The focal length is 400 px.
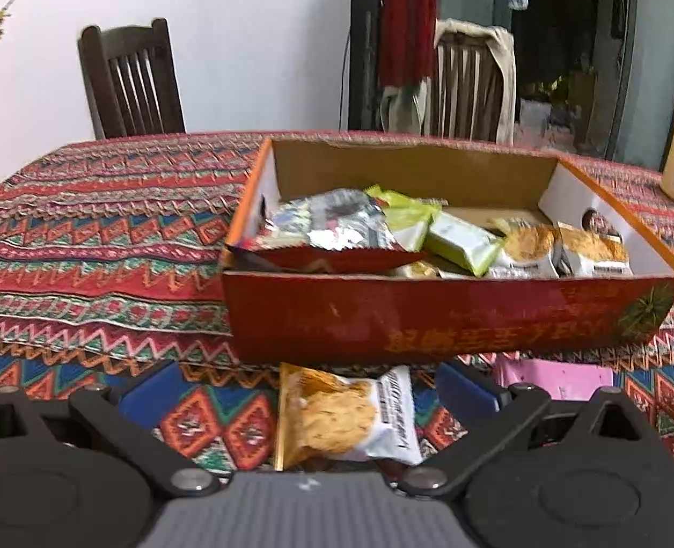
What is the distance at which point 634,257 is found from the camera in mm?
275

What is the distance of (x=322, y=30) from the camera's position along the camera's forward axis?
1.595 metres

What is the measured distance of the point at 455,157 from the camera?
390 millimetres

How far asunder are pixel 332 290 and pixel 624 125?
2614mm

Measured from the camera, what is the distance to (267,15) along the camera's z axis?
1515 mm

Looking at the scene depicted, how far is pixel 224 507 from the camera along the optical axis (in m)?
0.052

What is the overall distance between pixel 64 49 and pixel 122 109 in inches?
8.84

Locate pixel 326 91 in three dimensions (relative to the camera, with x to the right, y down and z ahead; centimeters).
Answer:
(-4.1, -86.2, 176.5)

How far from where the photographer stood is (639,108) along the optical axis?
5.881 feet

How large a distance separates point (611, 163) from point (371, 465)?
0.760 m

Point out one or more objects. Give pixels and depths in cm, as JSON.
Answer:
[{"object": "bench", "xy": [74, 254], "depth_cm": 31.8}, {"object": "pink packet", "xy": [558, 380], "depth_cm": 20.2}, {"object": "cracker packet", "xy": [343, 416], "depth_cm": 18.1}]

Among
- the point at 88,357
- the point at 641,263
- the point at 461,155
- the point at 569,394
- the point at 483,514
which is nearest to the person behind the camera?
the point at 483,514

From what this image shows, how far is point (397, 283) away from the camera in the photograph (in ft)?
0.640

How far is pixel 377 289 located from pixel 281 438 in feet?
0.285

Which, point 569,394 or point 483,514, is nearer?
point 483,514

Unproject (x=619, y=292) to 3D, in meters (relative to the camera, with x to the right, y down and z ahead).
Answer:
(0.182, 0.013, 0.211)

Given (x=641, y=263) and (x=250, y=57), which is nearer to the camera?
(x=641, y=263)

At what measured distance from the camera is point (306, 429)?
0.577ft
